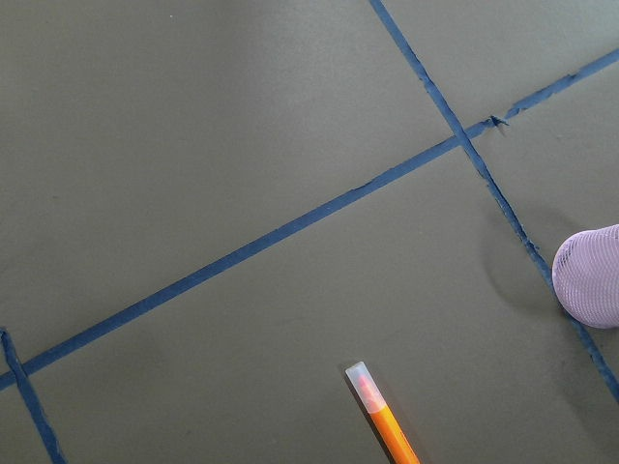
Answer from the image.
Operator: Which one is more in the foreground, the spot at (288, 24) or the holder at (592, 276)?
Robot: the holder at (592, 276)
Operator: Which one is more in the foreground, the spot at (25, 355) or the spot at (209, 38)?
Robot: the spot at (25, 355)
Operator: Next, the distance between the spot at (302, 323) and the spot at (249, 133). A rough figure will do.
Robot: approx. 0.16 m
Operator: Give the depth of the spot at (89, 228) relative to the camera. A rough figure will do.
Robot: approx. 0.35 m
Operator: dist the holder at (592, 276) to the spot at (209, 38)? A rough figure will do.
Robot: approx. 0.37 m
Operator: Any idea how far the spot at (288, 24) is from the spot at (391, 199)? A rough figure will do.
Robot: approx. 0.18 m
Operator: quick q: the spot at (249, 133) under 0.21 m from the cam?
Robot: no
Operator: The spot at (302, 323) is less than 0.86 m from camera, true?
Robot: yes
